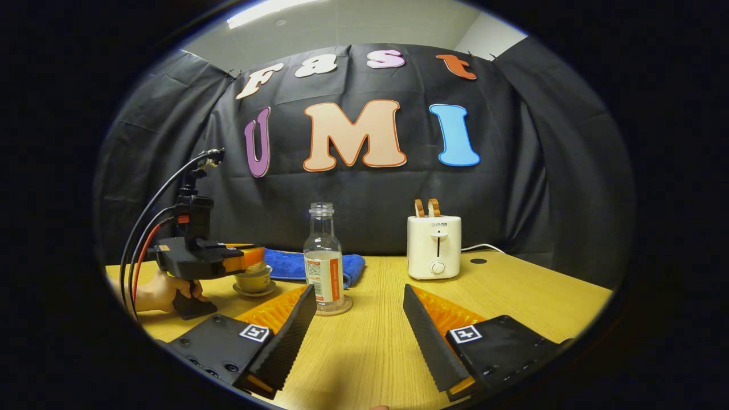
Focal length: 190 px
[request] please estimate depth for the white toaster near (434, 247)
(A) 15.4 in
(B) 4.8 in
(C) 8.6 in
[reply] (A)
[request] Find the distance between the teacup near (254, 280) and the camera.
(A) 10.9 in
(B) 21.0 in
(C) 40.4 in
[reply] (A)
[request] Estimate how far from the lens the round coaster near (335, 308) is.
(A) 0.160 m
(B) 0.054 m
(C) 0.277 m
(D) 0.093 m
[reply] (C)
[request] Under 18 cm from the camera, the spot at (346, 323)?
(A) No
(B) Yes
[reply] (A)
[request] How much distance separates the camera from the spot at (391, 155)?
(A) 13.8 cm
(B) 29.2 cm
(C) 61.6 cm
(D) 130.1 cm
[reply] (C)
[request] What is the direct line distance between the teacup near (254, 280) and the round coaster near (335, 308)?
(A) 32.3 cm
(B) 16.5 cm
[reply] (B)
